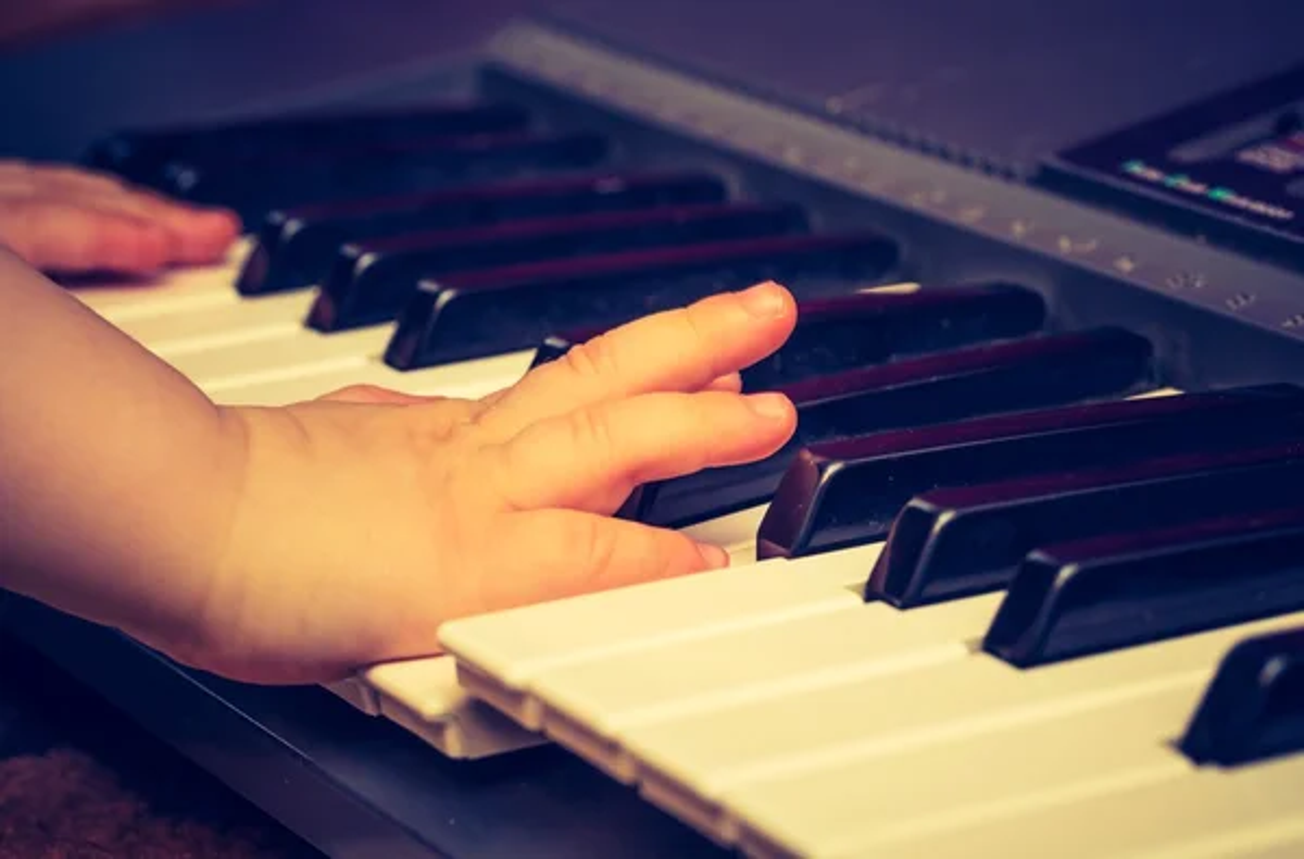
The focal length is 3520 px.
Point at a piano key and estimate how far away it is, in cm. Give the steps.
Pixel: (918, 407)
Edge pixels: (644, 494), (1144, 338)
Span in pixels = √((1144 − 644)² + (494 − 338)²) = 524 px
Real span ≈ 7.5 cm
Distance = focal length × real span ÷ span in pixels = 3520 × 7.5 ÷ 524 = 50.4 cm
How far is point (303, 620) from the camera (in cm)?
45.0
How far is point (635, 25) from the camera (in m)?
0.66
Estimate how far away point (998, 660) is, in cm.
42.8
